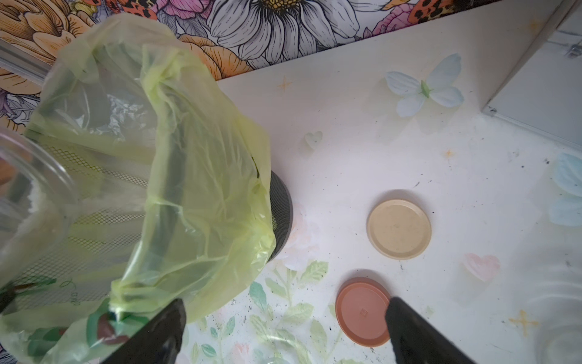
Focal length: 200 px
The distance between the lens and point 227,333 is 37.9 cm.
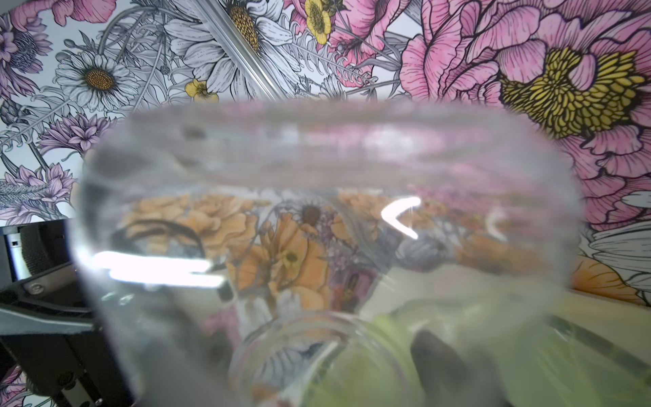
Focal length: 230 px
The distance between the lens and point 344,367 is 20.1 cm.
